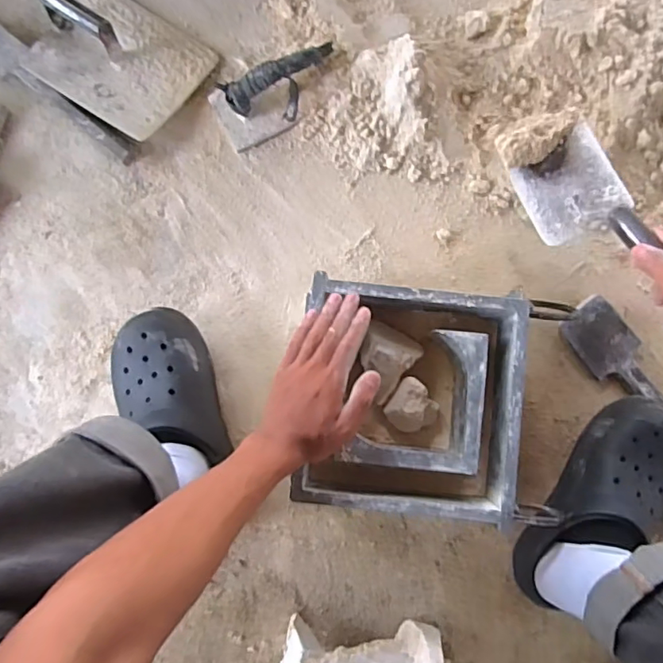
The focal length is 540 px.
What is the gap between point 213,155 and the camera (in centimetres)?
75.6

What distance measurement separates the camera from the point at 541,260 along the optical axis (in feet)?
2.291

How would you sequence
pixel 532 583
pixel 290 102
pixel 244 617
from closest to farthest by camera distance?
pixel 532 583 < pixel 244 617 < pixel 290 102

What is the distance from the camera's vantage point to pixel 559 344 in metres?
0.674

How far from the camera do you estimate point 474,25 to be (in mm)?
728

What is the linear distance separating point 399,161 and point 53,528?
570 mm

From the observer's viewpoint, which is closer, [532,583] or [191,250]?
[532,583]

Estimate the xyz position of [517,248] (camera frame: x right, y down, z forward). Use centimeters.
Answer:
(24.6, -10.9, 70.4)

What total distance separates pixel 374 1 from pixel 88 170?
45.2cm

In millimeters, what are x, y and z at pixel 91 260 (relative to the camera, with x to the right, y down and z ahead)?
(-313, -91, 739)

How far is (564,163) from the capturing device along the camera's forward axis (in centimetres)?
59.1

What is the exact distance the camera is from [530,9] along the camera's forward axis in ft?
2.296

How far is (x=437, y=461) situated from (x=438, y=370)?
0.120m

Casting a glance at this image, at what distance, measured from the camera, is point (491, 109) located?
0.722 m

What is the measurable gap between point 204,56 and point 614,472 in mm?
749

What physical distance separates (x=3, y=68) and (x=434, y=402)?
0.727 meters

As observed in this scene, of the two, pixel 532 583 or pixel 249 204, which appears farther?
pixel 249 204

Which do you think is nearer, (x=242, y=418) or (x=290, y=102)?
(x=242, y=418)

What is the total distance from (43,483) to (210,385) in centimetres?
27.6

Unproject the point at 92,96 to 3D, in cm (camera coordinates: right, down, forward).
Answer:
(-31.0, -30.6, 74.8)

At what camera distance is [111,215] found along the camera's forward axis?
2.463 feet

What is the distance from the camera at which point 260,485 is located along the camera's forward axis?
1.467 ft

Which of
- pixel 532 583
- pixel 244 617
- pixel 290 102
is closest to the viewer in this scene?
pixel 532 583
